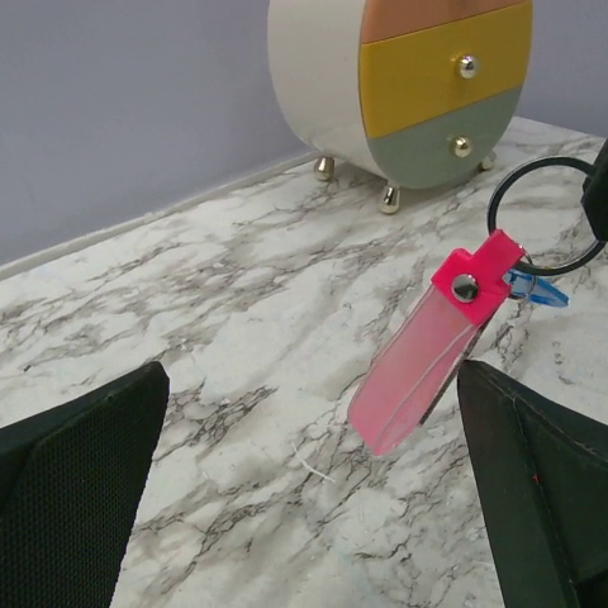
Question: Measure longest side of the pink tag.
1: 124mm
2: 213mm
3: 72mm
Answer: 3

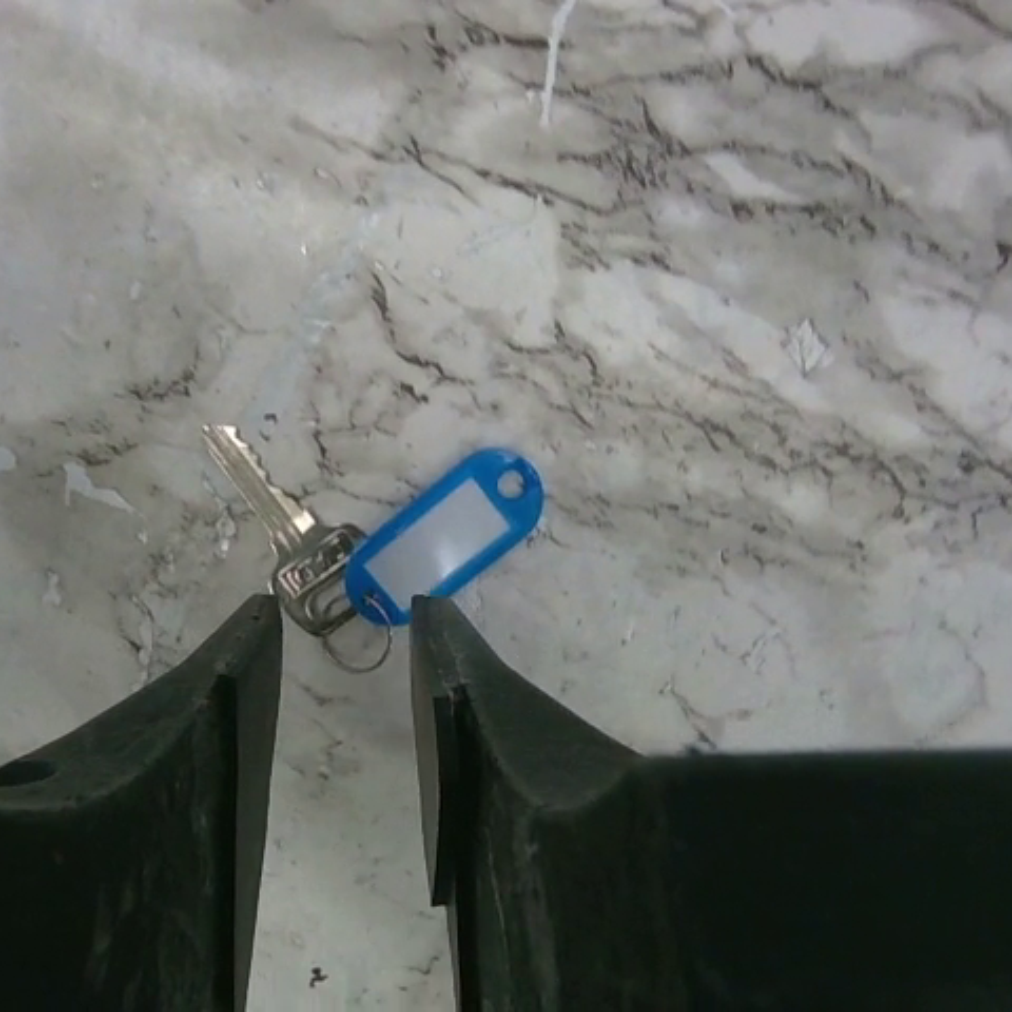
Question: Measure longest side of the tiny blue-headed key.
1: 16mm
2: 85mm
3: 28mm
4: 49mm
Answer: 4

